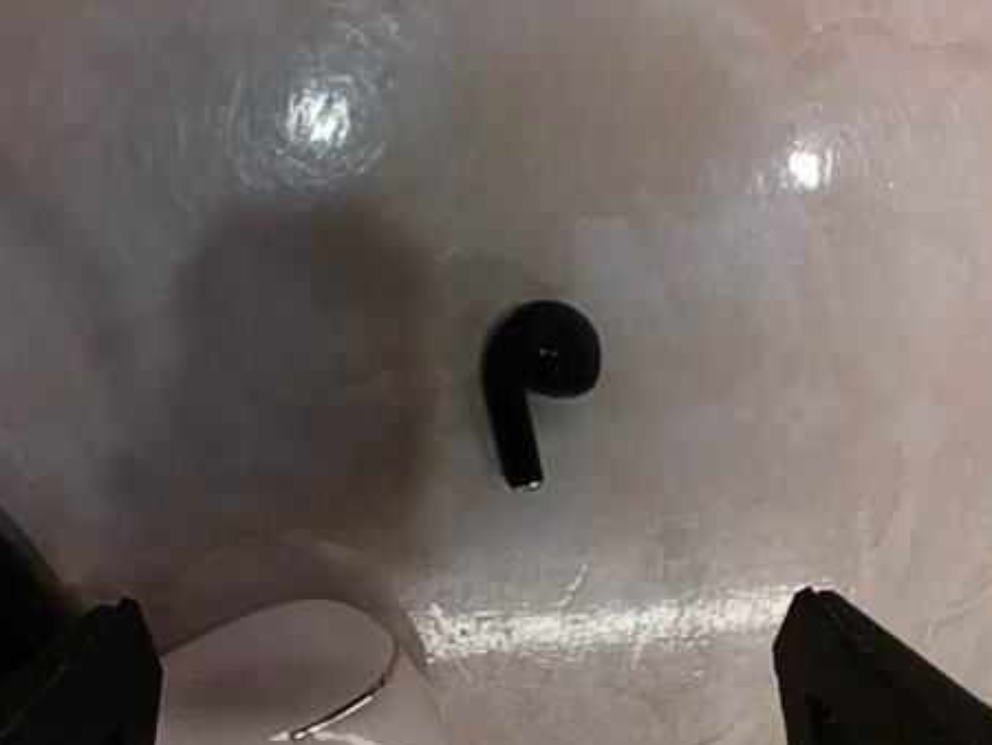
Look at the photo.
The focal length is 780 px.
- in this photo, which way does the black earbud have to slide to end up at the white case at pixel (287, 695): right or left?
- left
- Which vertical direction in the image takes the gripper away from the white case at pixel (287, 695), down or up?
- up
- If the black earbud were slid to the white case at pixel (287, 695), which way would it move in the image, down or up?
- down
